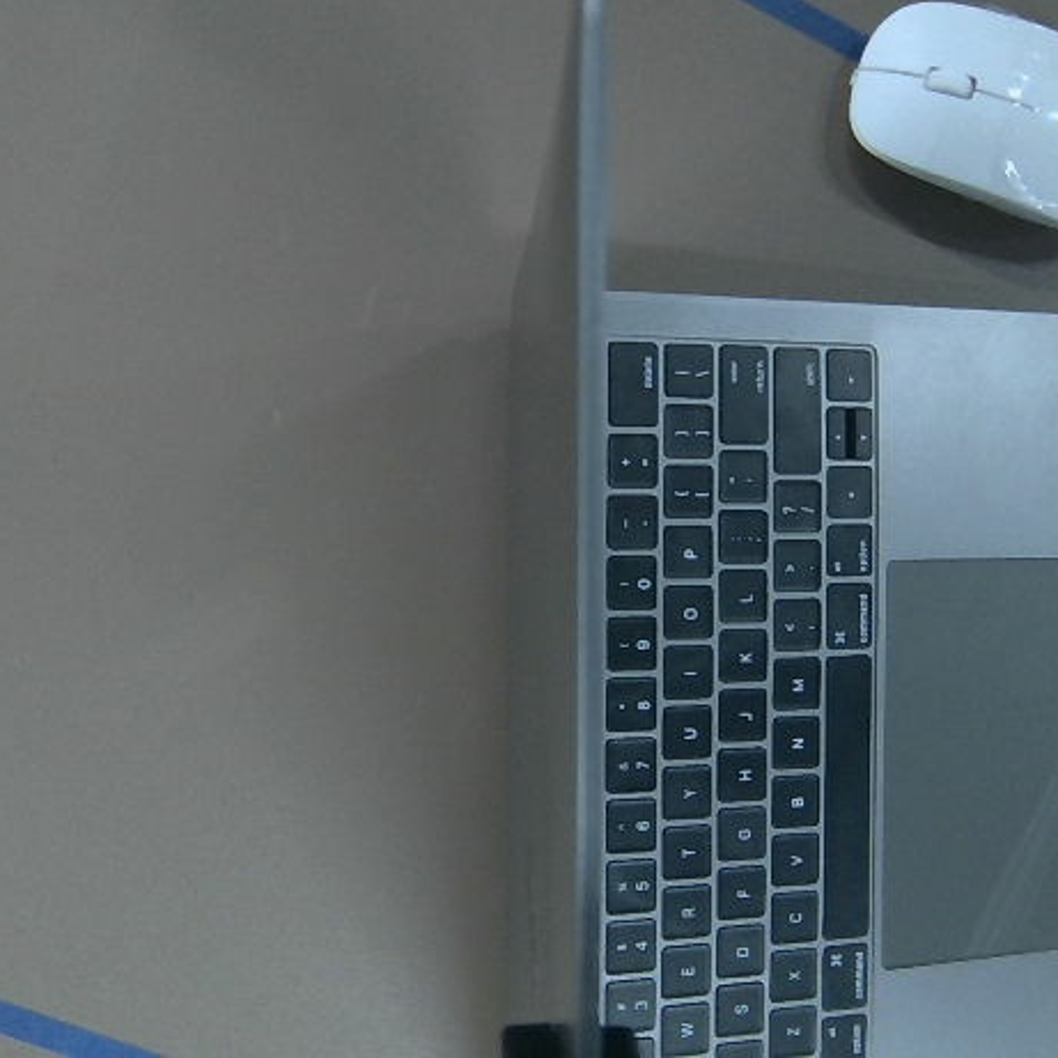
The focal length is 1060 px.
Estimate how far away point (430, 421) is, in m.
0.348
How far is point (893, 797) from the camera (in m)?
0.341
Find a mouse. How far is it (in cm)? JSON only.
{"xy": [1004, 111], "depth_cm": 34.7}
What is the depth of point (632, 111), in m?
0.352
